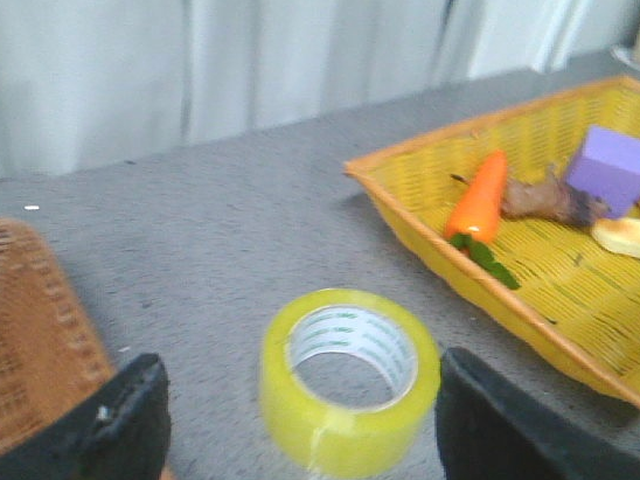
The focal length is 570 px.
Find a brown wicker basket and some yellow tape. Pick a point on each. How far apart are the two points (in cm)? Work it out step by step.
Brown wicker basket: at (16, 354), depth ≈ 36.0 cm
Yellow tape: at (343, 442), depth ≈ 32.2 cm
Offset across the image ≈ 20.5 cm
Depth offset = 36.0 - 32.2 = 3.8 cm
Straight-line distance = sqrt(offset across the image^2 + depth offset^2) = sqrt(20.5^2 + 3.8^2) = 20.8 cm
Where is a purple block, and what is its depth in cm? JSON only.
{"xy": [611, 166], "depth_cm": 51.8}
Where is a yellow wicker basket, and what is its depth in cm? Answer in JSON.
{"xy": [590, 307], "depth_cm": 46.3}
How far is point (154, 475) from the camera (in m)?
0.105
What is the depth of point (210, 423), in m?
0.359
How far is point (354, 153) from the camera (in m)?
0.602
